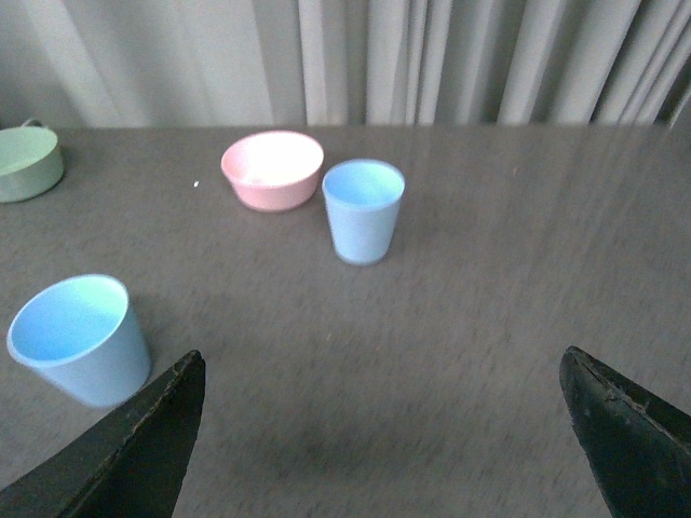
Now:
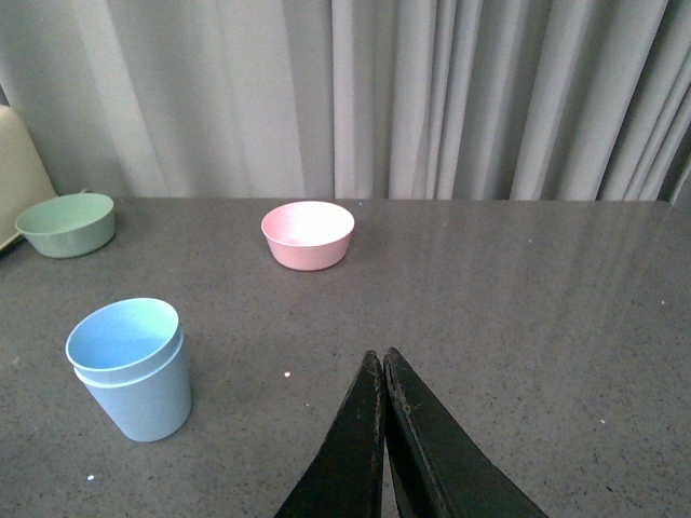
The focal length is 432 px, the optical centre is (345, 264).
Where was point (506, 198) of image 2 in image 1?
[494, 119]
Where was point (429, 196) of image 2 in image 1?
[409, 120]
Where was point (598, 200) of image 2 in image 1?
[593, 121]
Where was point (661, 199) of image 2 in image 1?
[660, 119]
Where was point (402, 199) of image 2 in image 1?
[379, 124]
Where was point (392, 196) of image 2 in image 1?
[369, 120]
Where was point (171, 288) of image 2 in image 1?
[127, 235]
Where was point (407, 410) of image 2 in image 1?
on the gripper
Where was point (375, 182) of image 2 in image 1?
[350, 106]
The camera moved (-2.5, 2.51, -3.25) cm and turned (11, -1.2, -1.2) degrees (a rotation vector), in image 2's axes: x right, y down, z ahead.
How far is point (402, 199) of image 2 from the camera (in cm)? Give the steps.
In image 1: (379, 124)
Lens distortion: small
Without the rotation = (379, 124) rotated by (-11, 1.2, 1.2) degrees = (389, 212)
Shift in x = 389 - 402 = -13 px
Pixels from centre = 389 - 345 = 44 px
Depth = (focal length × move right - pixels from centre × move ahead) / shift = (432 × (-2.5) - 44 × (-3.25)) / (-13) = (-1080 - (-143)) / (-13) = -937 / (-13) = 72.1 cm
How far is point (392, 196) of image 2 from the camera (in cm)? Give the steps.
In image 1: (369, 120)
Lens distortion: small
Without the rotation = (369, 120) rotated by (-11, 1.2, 1.2) degrees = (379, 208)
Shift in x = 379 - 392 = -13 px
Pixels from centre = 379 - 345 = 34 px
Depth = (focal length × move right - pixels from centre × move ahead) / shift = (432 × (-2.5) - 34 × (-3.25)) / (-13) = (-1080 - (-110.5)) / (-13) = -969.5 / (-13) = 74.6 cm
